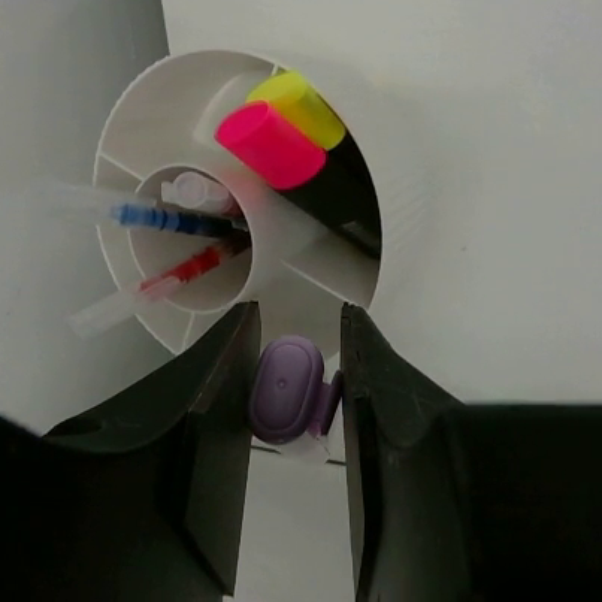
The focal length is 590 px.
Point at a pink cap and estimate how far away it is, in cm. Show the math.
Position in the image: (254, 132)
Edge pixels: (231, 112), (308, 178)
Apparent size = √((308 - 231)² + (178 - 112)²) = 101 px
Real size ≈ 3.6 cm
Depth = focal length · real size / apparent size = 590 · 3.6 / 101 = 21.0 cm
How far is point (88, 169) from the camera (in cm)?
40.5
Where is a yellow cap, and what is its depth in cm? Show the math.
Position in the image: (289, 93)
Edge pixels: (264, 82), (346, 132)
Apparent size = √((346 - 264)² + (132 - 82)²) = 96 px
Real size ≈ 3.6 cm
Depth = focal length · real size / apparent size = 590 · 3.6 / 96 = 22.1 cm
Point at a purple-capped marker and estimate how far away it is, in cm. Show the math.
Position in the image: (292, 399)
Edge pixels: (283, 441), (309, 341)
Apparent size = √((309 - 283)² + (441 - 341)²) = 103 px
Real size ≈ 2.1 cm
Depth = focal length · real size / apparent size = 590 · 2.1 / 103 = 12.0 cm
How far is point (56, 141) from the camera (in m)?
0.38
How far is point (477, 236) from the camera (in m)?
0.30
